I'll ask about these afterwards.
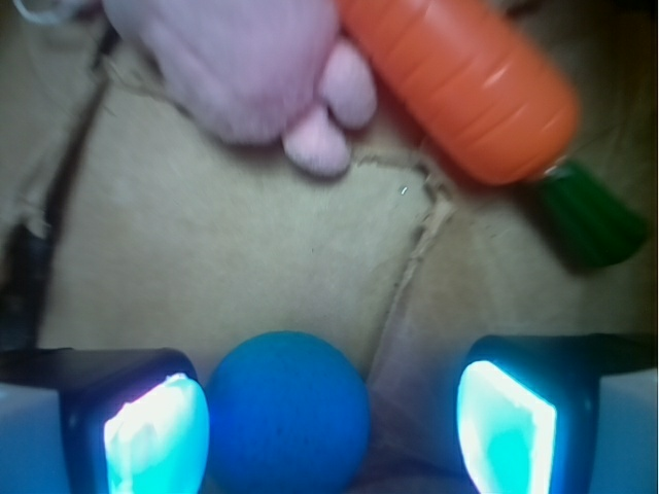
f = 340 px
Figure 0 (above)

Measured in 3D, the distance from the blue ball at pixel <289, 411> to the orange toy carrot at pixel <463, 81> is 78 millimeters.
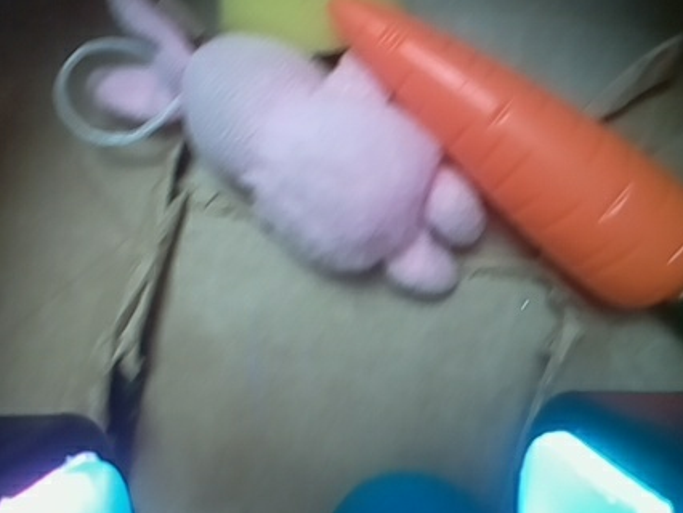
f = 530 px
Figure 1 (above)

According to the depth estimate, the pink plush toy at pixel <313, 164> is 112 millimeters from the camera.
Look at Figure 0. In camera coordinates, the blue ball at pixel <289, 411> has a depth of 70 millimeters.
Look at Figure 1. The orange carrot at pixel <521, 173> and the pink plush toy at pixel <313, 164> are 43 millimeters apart.
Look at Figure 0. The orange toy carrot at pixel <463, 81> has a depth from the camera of 69 millimeters.
